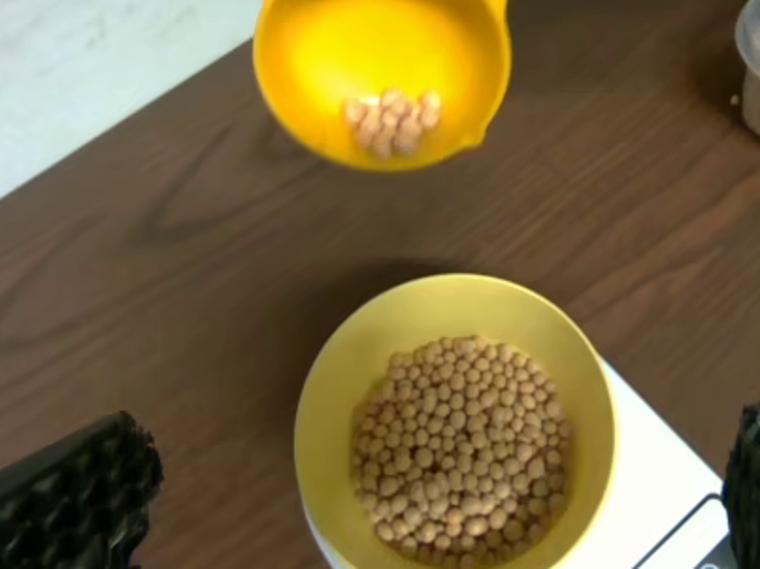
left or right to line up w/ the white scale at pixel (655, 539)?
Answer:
Looks like right.
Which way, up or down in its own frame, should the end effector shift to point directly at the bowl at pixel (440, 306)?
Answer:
Move down.
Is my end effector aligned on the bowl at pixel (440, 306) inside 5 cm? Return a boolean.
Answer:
false
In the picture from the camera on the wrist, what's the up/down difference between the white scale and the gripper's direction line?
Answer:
Approximately 15.1 cm down.
